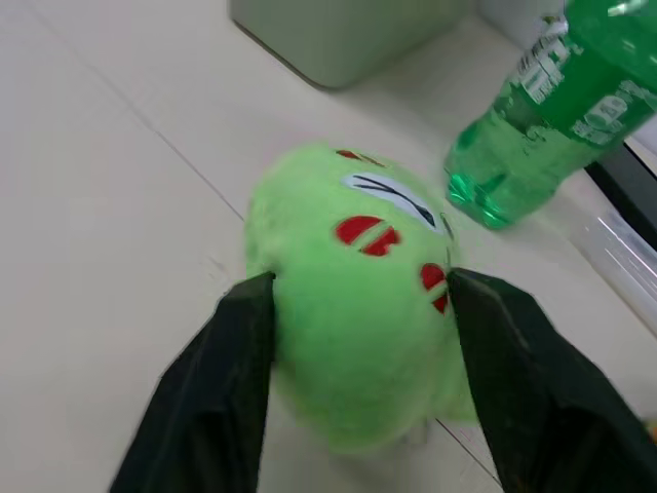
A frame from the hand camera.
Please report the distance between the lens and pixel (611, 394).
about 64 mm

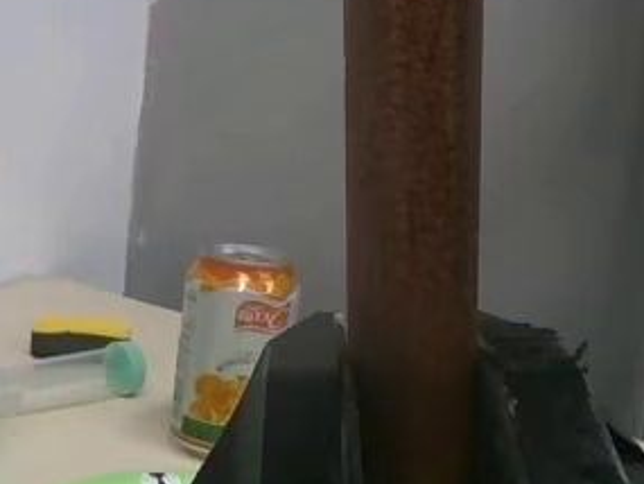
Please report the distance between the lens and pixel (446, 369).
about 79 mm

